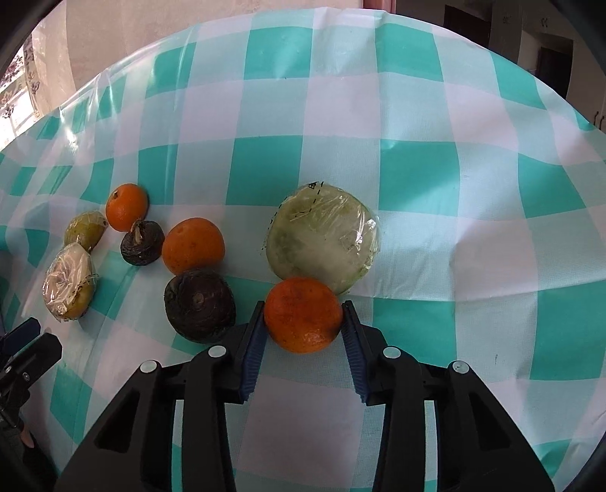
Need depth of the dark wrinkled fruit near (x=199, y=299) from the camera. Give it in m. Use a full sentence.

The distance between the lens and the dark wrinkled fruit near (x=199, y=299) is 0.111 m.

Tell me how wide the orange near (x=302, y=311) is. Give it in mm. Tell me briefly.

The true width of the orange near (x=302, y=311) is 36 mm.

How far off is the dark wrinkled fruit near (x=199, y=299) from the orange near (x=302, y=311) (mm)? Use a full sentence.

The 3D distance between the orange near (x=302, y=311) and the dark wrinkled fruit near (x=199, y=299) comes to 55 mm.

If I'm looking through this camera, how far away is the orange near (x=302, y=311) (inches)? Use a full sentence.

The estimated depth of the orange near (x=302, y=311) from the camera is 3.9 in.

